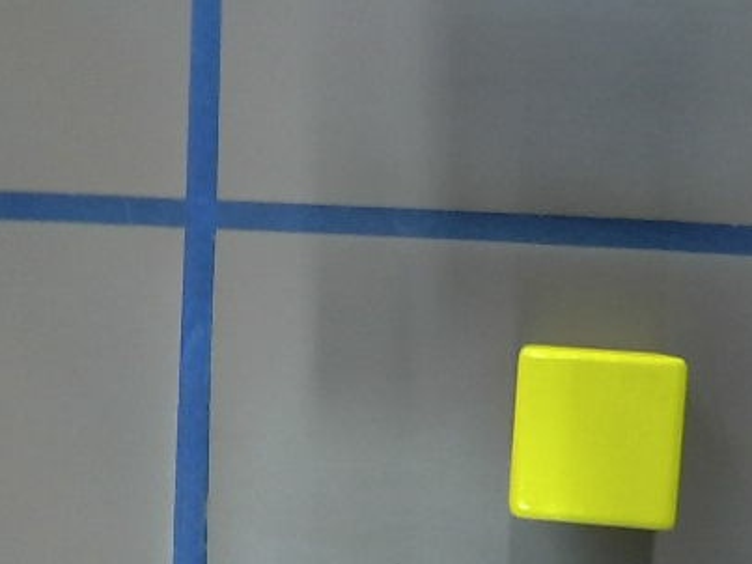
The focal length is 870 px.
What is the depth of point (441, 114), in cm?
29.7
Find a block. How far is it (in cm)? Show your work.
Pixel: (598, 413)
Edges: (591, 523), (604, 350)
Size in the image = √((604 - 591)² + (523 - 350)²) = 173 px
True size ≈ 5.1 cm
Depth = focal length × true size / size in the image = 870 × 5.1 / 173 = 25.6 cm
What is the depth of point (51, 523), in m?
0.32
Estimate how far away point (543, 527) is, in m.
0.31
